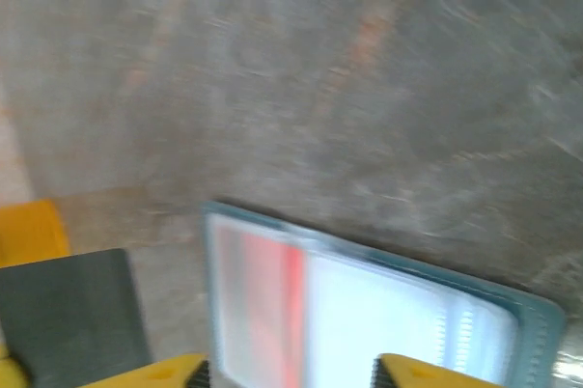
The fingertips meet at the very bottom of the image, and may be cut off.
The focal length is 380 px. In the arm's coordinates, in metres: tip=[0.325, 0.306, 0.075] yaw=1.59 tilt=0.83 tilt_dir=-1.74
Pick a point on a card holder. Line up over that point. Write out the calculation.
Card holder: pixel (363, 308)
Going straight down, the gripper lands at: (391, 308)
Gap right in the picture ~ -0.011 m
Gap up in the picture ~ -0.004 m
Picture right, in the arm's axes = (cos(yaw), sin(yaw)) = (cos(1.59), sin(1.59)) = (-0.019, 1.000)
Picture up, in the arm's axes = (-sin(yaw), cos(yaw)) = (-1.000, -0.019)
Move = gap right * picture right + gap up * picture up = -0.011 * (-0.019, 1.000) + (-0.004) * (-1.000, -0.019) = (0.004, -0.011) m
Goal = tip + move = (0.325, 0.306) + (0.004, -0.011) = (0.329, 0.295) m
Length of the move = sqrt(0.004**2 + (-0.011)**2) = 0.012 m
Lined up already (within 0.02 m)? 0.012 < 0.02, so yes
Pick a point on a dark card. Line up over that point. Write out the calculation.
Dark card: pixel (70, 308)
Going straight down, the gripper lands at: (391, 308)
Gap right in the picture ~ -0.097 m
Gap up in the picture ~ -0.012 m
Picture right, in the arm's axes = (cos(yaw), sin(yaw)) = (cos(1.59), sin(1.59)) = (-0.019, 1.000)
Picture up, in the arm's axes = (-sin(yaw), cos(yaw)) = (-1.000, -0.019)
Move = gap right * picture right + gap up * picture up = -0.097 * (-0.019, 1.000) + (-0.012) * (-1.000, -0.019) = (0.014, -0.097) m
Goal = tip + move = (0.325, 0.306) + (0.014, -0.097) = (0.339, 0.209) m
Length of the move = sqrt(0.014**2 + (-0.097)**2) = 0.098 m
Lined up already (within 0.02 m)? 0.098 >= 0.02, so no
